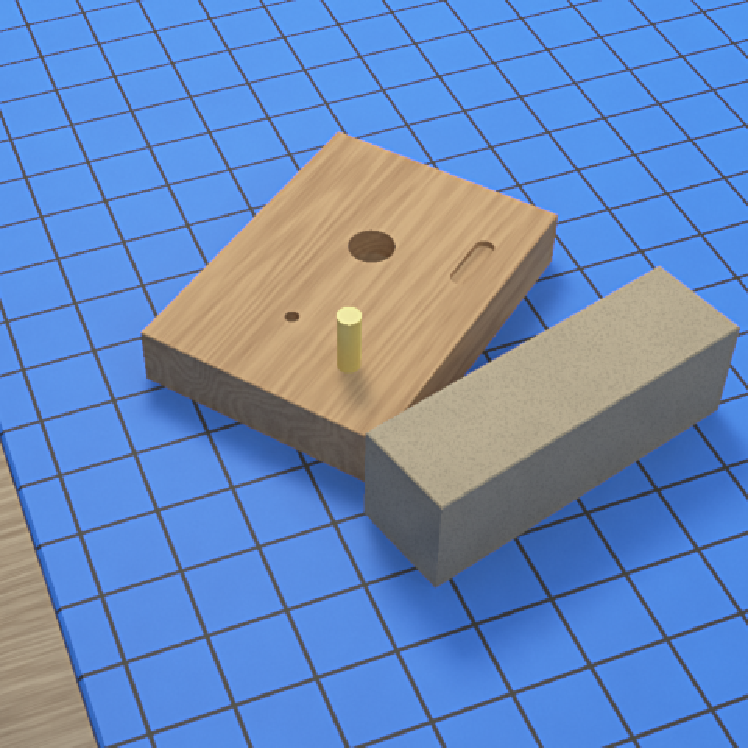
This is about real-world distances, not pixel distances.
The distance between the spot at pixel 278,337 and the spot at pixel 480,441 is 131 millimeters.
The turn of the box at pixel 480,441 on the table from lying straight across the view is 38 degrees.
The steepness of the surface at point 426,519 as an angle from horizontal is 90 degrees.
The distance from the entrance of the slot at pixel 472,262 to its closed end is 4 millimeters.
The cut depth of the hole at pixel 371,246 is 16 millimeters.
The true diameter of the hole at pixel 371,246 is 25 millimeters.
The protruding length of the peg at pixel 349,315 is 33 millimeters.
